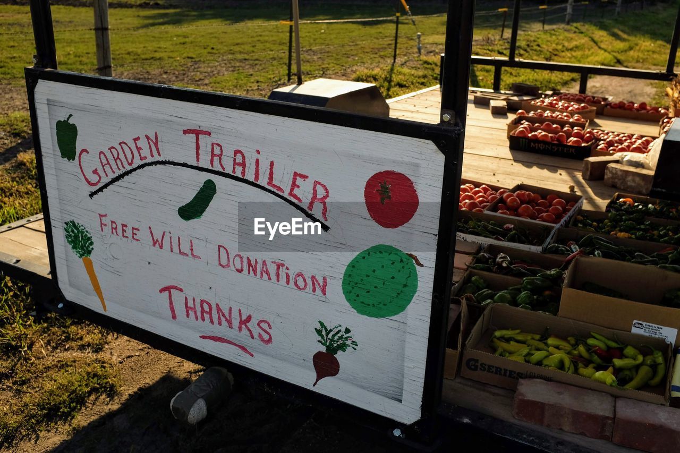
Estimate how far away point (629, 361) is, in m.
2.580
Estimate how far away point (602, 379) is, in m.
2.445
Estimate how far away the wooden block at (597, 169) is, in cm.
541.8
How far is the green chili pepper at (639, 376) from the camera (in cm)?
255.3
